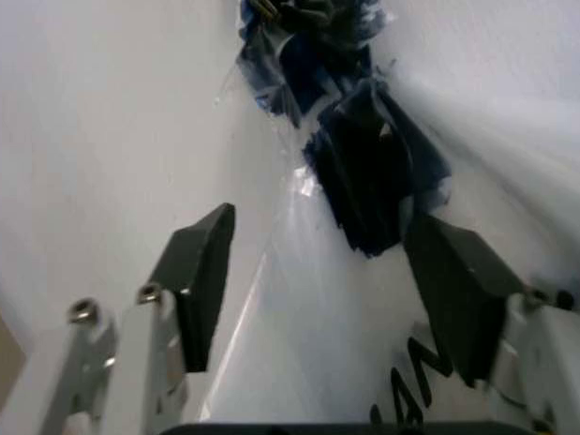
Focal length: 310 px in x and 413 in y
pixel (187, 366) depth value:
0.08 meters.
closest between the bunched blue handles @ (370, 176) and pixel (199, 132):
The bunched blue handles @ (370, 176).
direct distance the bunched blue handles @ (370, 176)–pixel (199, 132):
0.11 meters.
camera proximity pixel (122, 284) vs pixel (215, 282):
Pixel (215, 282).
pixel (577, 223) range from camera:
0.10 meters.
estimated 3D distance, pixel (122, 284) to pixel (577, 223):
0.32 meters.
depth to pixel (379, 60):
0.12 meters.
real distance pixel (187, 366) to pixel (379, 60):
0.11 meters.
